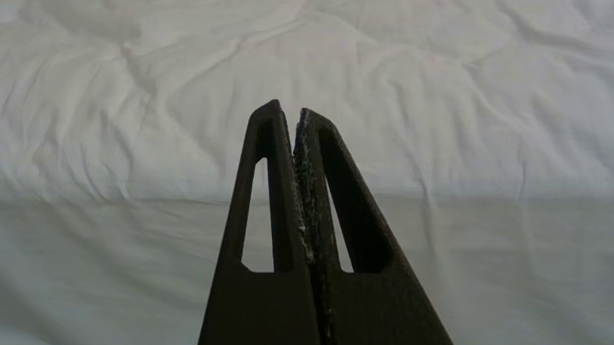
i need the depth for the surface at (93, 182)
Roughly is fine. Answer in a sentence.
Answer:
Relative to the camera, the surface at (93, 182) sits at a depth of 36 centimeters.
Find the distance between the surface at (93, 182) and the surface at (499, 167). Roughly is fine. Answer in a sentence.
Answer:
The vector from the surface at (93, 182) to the surface at (499, 167) has a length of 31 centimeters.
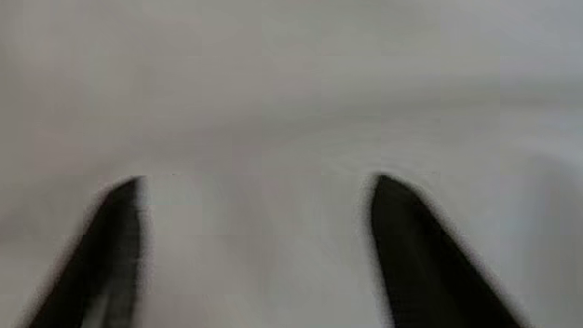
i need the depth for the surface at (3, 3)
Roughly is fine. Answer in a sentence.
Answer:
Relative to the camera, the surface at (3, 3) sits at a depth of 15 centimeters.
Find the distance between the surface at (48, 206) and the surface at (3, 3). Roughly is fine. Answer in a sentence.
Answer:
The vector from the surface at (48, 206) to the surface at (3, 3) has a length of 5 centimeters.
